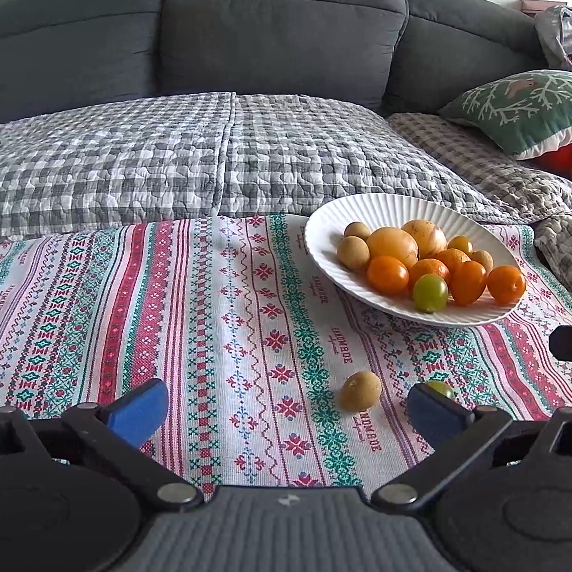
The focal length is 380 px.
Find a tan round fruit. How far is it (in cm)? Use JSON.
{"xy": [353, 252], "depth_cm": 30.7}
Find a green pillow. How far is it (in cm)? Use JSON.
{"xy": [532, 113], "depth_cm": 46.0}
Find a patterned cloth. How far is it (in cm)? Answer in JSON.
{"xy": [225, 309], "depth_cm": 29.2}
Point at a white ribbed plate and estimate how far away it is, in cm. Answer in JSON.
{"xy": [379, 211], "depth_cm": 39.2}
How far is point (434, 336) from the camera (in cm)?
28.3
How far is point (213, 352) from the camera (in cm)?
25.8
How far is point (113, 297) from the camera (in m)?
0.294
